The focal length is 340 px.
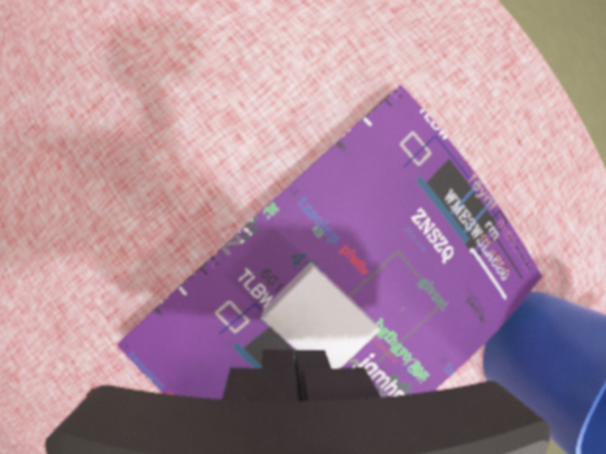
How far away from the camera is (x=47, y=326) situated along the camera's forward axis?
0.670 feet

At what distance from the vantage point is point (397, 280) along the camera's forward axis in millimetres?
195

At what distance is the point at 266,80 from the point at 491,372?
25.7 cm

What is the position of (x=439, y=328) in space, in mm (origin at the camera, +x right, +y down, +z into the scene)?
(87, 64, 199)

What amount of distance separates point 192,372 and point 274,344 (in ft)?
0.180

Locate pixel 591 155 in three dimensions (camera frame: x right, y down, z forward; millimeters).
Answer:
(252, -57, 220)

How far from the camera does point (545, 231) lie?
0.220 metres

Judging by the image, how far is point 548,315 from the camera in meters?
0.180

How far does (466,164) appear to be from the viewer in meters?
0.193

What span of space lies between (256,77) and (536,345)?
246 mm

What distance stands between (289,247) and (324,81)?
107mm

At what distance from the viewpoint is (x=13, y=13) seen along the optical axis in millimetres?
183

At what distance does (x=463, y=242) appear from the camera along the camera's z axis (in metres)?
0.196

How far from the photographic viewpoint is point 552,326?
0.558 ft
